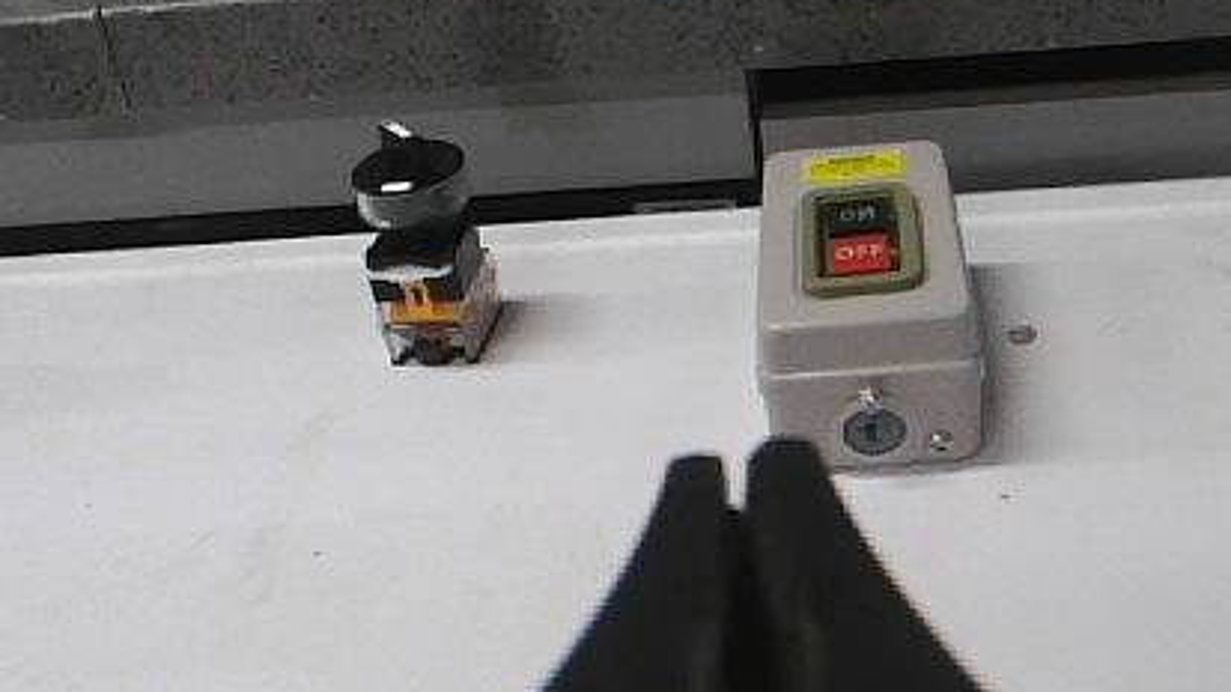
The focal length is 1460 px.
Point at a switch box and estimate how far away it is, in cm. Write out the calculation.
Position in the image: (868, 305)
Edge pixels: (757, 313), (974, 298)
Size in the image = sqrt((974 - 757)^2 + (313 - 298)^2) = 218 px
Actual size: about 5.6 cm
Distance = focal length * actual size / size in the image = 1460 * 5.6 / 218 = 37.5 cm
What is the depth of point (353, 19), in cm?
50.4
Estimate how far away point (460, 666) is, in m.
0.35
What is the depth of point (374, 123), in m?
0.53
